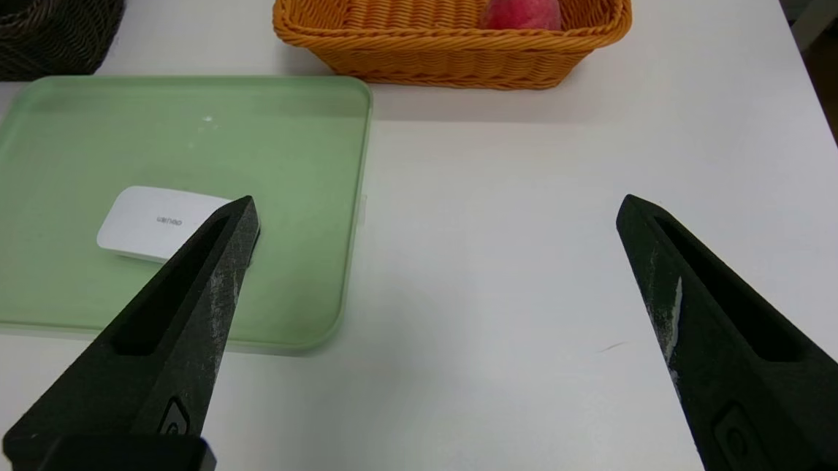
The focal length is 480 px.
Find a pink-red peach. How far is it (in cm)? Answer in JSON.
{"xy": [520, 4], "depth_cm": 39.2}
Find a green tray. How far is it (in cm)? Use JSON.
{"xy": [33, 148], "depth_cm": 47.1}
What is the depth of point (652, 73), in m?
0.45
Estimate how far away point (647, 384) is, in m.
0.33
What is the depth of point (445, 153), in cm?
42.7
